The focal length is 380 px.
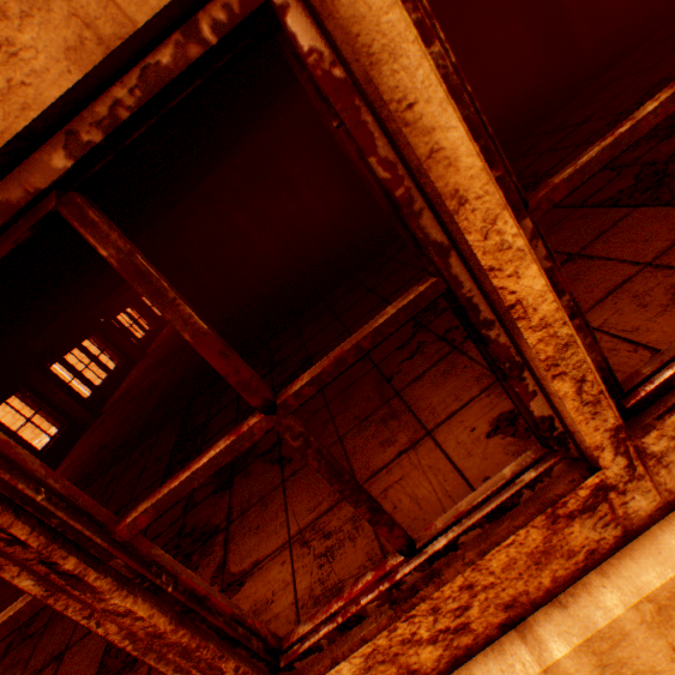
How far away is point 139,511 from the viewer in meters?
1.04

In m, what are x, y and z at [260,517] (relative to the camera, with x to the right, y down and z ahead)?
(-0.57, 1.31, 2.82)

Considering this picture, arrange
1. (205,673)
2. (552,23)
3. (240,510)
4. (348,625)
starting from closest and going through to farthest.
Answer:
(205,673), (348,625), (240,510), (552,23)

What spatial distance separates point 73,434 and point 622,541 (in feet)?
40.1

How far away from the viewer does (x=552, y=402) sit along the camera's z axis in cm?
113

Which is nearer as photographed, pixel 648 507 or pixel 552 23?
pixel 648 507

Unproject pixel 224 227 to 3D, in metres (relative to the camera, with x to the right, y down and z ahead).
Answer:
(-2.33, -2.28, 7.77)

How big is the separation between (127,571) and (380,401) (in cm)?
215

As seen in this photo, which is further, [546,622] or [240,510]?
[240,510]

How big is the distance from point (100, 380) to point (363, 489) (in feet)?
171

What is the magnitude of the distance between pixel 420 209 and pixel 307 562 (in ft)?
6.91

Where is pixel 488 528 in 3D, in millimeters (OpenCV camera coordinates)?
(487, 616, 1277)

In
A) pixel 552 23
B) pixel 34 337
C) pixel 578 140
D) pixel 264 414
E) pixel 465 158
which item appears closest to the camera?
pixel 465 158

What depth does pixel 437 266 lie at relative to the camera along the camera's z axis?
975 millimetres

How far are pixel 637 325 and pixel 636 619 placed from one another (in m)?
1.41

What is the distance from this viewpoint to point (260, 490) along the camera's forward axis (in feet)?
10.1

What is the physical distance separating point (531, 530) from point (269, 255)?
757cm

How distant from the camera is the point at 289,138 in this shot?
7508 millimetres

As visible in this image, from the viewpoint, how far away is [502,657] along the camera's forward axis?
1333mm

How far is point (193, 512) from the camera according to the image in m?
3.47

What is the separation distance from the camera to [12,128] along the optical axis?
659 mm

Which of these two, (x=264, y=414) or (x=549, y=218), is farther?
(x=549, y=218)

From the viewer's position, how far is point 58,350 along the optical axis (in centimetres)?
1189
